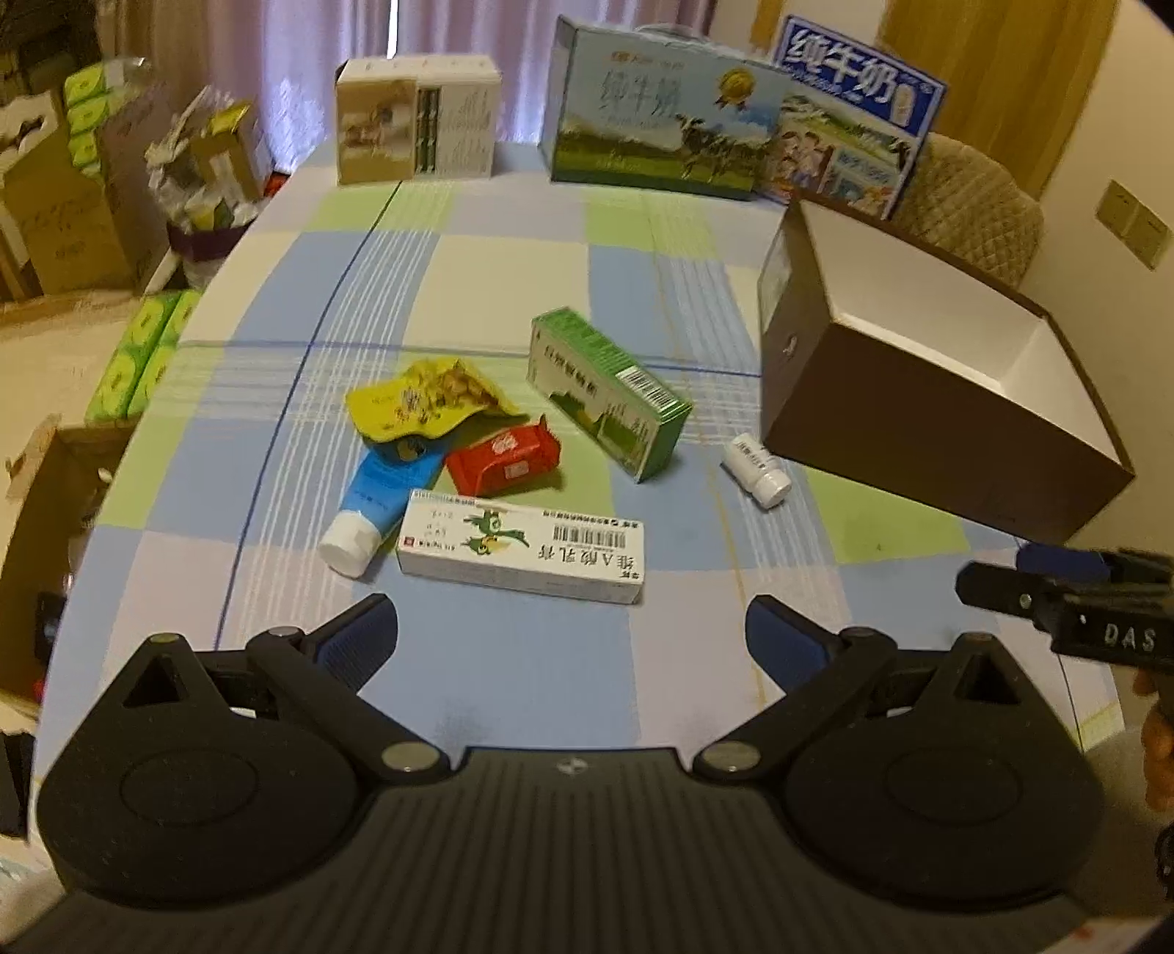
Q: Need depth of the green rectangular box @ <608, 392> from the camera. In centimeters, please.
A: 32.2 cm
Q: Please, the length of the red foil sachet @ <504, 461> in centimeters?
A: 6.5 cm
Q: How far off is the small white pill bottle @ <756, 470> from the white cap @ <350, 544> in centimeters?
A: 24.4 cm
Q: the white cap @ <350, 544> vs the crumpled yellow packet @ <426, 400>, which is further away
A: the crumpled yellow packet
